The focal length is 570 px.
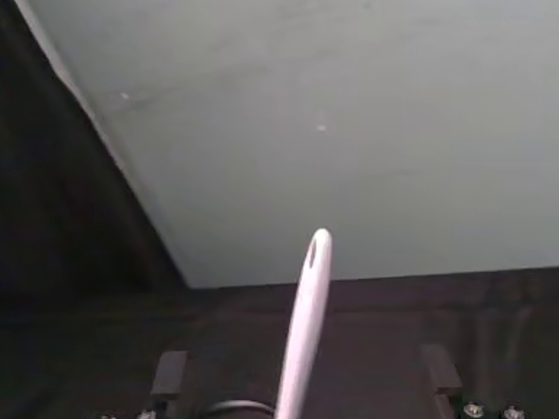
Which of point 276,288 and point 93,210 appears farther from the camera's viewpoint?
point 93,210

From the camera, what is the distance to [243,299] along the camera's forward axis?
21.95 inches

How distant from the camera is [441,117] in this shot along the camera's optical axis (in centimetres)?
73.1

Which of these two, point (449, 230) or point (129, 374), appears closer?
point (129, 374)

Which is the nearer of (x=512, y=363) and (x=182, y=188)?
(x=512, y=363)

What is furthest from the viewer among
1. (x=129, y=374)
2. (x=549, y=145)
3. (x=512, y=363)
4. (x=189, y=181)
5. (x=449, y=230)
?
(x=189, y=181)

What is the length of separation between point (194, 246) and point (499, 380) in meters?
0.79

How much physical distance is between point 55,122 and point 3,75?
0.11 meters

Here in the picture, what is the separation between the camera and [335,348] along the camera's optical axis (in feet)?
1.46

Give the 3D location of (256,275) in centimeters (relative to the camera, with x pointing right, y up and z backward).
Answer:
(-4.3, -11.9, -105.6)

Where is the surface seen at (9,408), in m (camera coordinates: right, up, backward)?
(-0.268, -0.196, -0.573)

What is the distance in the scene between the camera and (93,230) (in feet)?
3.39

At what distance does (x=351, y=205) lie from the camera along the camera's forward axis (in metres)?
0.87

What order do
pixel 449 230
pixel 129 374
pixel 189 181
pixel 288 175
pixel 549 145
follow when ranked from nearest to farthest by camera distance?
pixel 129 374, pixel 549 145, pixel 449 230, pixel 288 175, pixel 189 181

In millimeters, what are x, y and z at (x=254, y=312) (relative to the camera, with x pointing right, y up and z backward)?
(-23, -94, -532)

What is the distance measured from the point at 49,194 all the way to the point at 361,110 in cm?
57.6

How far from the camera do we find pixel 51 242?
1.01 metres

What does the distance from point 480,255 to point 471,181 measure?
0.12 metres

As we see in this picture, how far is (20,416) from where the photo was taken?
1.806 feet

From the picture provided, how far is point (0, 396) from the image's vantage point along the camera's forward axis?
600mm

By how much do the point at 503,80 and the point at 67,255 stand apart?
2.558ft

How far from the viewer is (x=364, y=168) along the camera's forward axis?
2.701 ft

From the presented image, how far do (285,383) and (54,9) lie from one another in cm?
87.0
